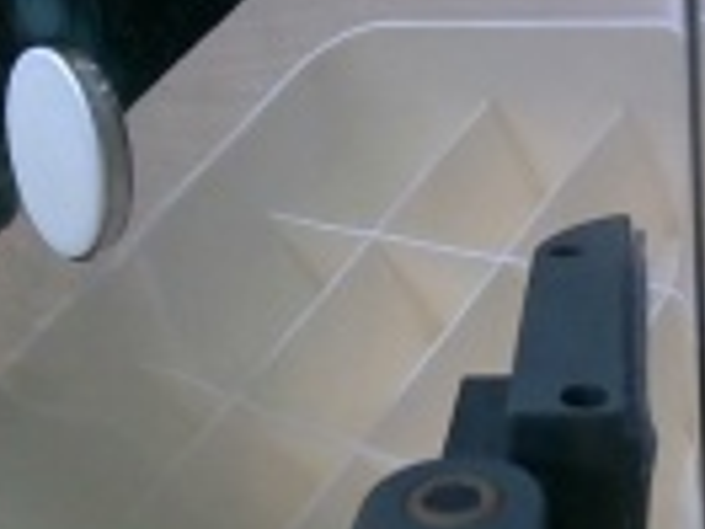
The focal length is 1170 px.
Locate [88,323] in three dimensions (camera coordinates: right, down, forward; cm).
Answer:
(-5.4, 1.2, 26.8)

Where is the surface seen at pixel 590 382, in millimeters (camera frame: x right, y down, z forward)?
(16, 8, 79)

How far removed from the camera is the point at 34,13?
261 mm

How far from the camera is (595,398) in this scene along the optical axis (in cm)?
7.8

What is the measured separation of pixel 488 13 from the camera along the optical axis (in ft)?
0.518

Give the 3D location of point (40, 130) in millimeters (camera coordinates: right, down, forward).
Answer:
(-64, -29, 270)

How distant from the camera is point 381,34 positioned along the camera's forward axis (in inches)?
7.06

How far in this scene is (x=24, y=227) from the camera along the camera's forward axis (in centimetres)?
28.3

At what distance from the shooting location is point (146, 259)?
0.249 m

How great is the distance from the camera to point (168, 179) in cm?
23.8

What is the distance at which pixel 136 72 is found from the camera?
238 millimetres

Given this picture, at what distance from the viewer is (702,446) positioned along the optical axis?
83mm
